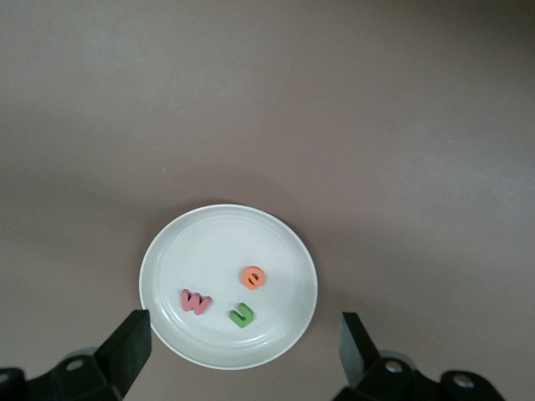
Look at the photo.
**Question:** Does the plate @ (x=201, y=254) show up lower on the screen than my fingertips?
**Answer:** Nope

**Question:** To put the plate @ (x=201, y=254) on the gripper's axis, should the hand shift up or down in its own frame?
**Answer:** Down

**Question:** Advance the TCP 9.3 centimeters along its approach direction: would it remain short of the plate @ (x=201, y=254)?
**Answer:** Yep

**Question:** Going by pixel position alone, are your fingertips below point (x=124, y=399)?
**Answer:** Nope

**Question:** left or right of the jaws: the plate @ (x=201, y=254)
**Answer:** Left

